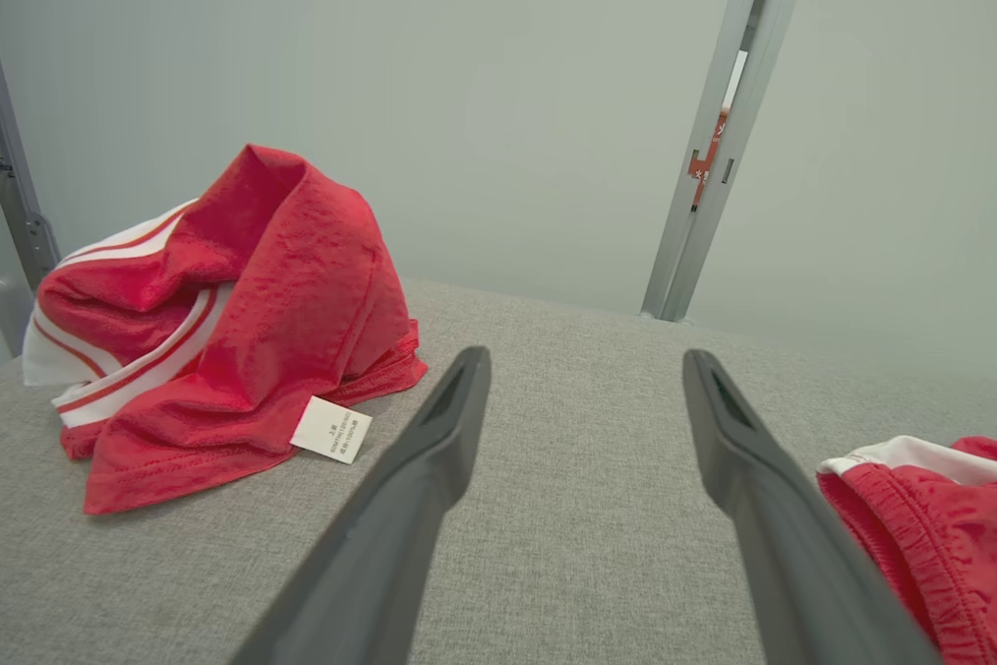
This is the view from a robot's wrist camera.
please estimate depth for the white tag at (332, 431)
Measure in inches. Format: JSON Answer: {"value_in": 9.5}
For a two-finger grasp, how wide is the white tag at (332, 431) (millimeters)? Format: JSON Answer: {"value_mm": 32}
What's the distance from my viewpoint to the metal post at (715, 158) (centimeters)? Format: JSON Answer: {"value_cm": 67.2}
